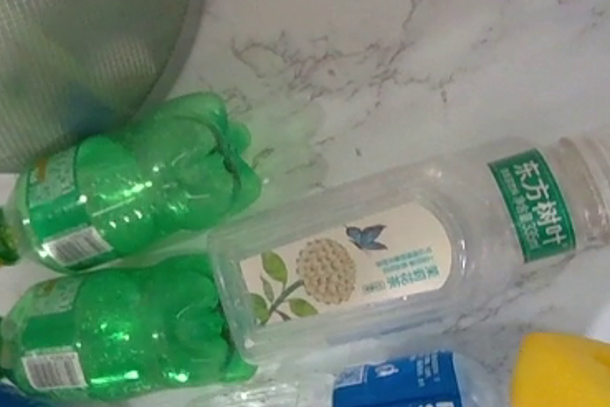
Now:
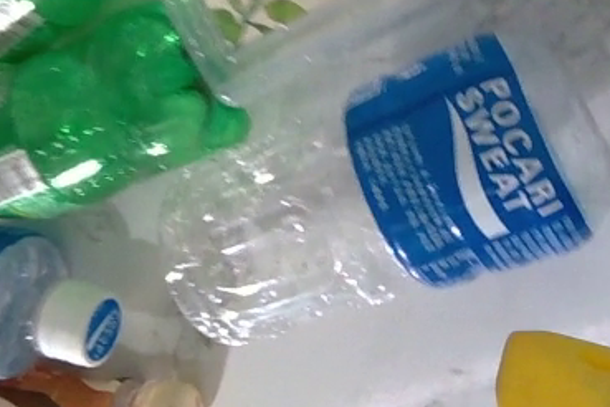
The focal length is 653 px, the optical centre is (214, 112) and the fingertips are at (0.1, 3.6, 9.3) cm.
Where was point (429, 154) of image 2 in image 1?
out of view
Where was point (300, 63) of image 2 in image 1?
[307, 345]
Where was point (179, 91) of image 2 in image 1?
[210, 338]
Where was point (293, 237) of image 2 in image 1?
out of view
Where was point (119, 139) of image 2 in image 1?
[155, 362]
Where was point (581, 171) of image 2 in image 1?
out of view
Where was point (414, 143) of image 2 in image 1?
out of view
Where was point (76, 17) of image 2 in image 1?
[135, 248]
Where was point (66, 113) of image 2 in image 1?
[119, 332]
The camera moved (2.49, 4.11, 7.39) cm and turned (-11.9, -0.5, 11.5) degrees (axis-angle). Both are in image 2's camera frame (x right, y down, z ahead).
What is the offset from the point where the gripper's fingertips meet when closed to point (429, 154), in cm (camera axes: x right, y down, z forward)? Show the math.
In image 1: out of view, so can't triangulate
Estimated depth ≈ 16.3 cm
Right of the camera = (x − centre x) × depth / focal length = (429 − 214) × 16.3 / 653 = 5.4 cm
Down from the camera = (y − centre y) × depth / focal length = (154 − 112) × 16.3 / 653 = 1.0 cm
Offset = (right, down, depth) − fingertips = (5.4, 1.0, 16.3) − (0.1, 3.6, 9.3) = (5.3, -2.6, 7.0) cm
Would closing now pinch that exact spot? no
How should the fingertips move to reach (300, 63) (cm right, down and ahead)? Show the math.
In image 1: (307, 345)
Lens distortion: small
With the camera's turn undone = (307, 345) rotated by (11.9, 0.5, -11.5) degrees = (338, 180)
Shift in y = 180 − 63 = 117 px
Pixels from centre = 180 − 112 = 68 px
Depth = (focal length × move down − pixels from centre × move ahead) / shift = (653 × 4.11 − 68 × 7.39) / 117 = (2683.83 − 502.52) / 117 = 2181.31 / 117 = 18.6 cm
Right of the camera = (x − centre x) × depth / focal length = (300 − 214) × 18.6 / 653 = 2.4 cm
Down from the camera = (y − centre y) × depth / focal length = (63 − 112) × 18.6 / 653 = -1.4 cm
Offset = (right, down, depth) − fingertips = (2.4, -1.4, 18.6) − (0.1, 3.6, 9.3) = (2.3, -5.0, 9.3) cm
Would closing now pinch that exact spot? no
